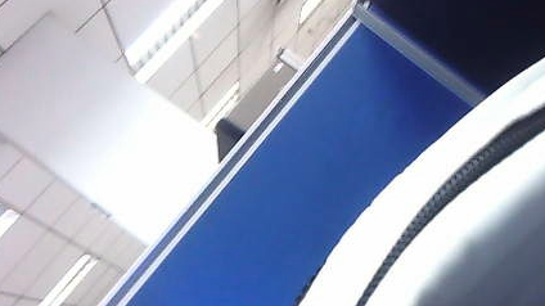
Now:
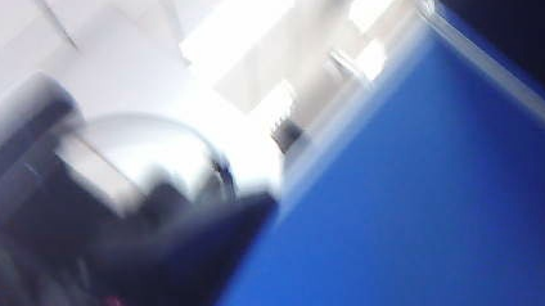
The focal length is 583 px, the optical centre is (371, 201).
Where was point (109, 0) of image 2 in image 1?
[45, 11]
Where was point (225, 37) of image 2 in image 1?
[171, 44]
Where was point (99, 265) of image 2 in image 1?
moved
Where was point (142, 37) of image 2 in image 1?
[82, 48]
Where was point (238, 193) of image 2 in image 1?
moved
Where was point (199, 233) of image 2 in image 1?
moved
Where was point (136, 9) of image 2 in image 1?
[75, 19]
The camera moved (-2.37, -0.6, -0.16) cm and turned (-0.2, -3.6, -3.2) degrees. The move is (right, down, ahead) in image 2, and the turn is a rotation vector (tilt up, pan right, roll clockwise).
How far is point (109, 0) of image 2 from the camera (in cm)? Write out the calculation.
Same point in image 1: (45, 11)
Lens distortion: small
Without the rotation = (45, 11) rotated by (0.2, 3.6, 3.2) degrees = (102, -2)
Shift in x = 102 - 109 = -7 px, too small to triangulate
Depth ~ 201.7 cm
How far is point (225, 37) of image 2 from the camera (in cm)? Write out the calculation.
Same point in image 1: (171, 44)
Lens distortion: small
Without the rotation = (171, 44) rotated by (0.2, 3.6, 3.2) degrees = (220, 35)
Shift in x = 220 - 225 = -5 px, too small to triangulate
Depth ~ 264.9 cm
